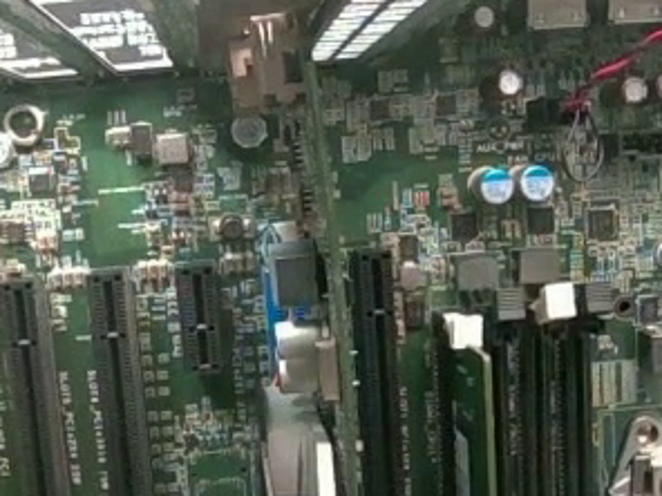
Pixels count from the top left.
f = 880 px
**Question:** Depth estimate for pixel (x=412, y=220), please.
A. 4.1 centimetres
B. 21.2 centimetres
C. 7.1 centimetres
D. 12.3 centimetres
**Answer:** B

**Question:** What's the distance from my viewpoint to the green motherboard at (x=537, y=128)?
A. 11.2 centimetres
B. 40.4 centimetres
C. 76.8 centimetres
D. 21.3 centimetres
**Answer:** D

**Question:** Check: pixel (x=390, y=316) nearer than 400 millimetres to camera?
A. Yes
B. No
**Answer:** A

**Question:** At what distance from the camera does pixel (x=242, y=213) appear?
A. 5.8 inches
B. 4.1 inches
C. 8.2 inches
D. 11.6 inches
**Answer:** C

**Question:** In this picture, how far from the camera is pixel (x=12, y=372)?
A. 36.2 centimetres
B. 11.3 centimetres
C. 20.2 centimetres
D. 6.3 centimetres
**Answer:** C

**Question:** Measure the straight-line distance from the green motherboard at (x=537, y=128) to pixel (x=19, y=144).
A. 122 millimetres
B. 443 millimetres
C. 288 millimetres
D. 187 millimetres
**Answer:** A

